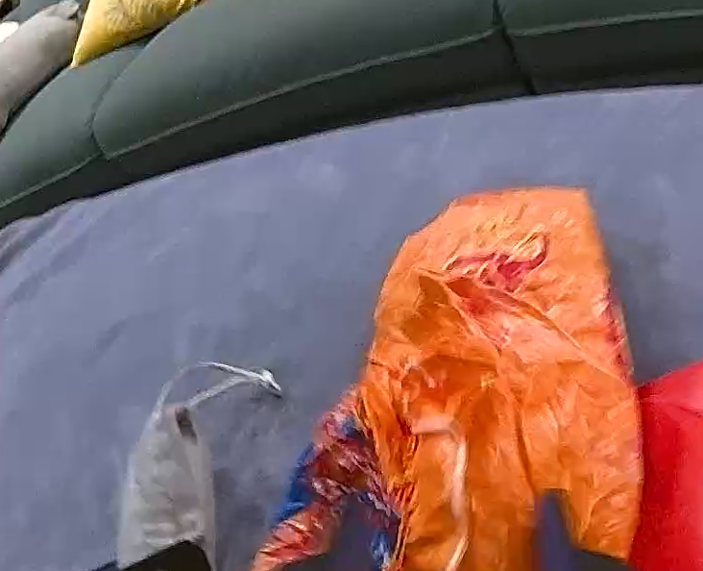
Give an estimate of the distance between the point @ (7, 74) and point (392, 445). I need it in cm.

141.3

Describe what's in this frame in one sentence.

A crinkled orange plastic bag, a small pale drawstring pouch and something red sit on a grey-blue surface, with dark green cushioned upholstery behind.

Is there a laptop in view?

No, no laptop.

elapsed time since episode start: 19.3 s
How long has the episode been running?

It has been running for 19.3 s.

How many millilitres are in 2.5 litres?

2500 mL

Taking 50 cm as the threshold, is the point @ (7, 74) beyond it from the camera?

Yep.

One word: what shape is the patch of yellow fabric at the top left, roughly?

Triangular

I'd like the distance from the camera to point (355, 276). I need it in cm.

26.2

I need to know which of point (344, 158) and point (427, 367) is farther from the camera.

point (344, 158)

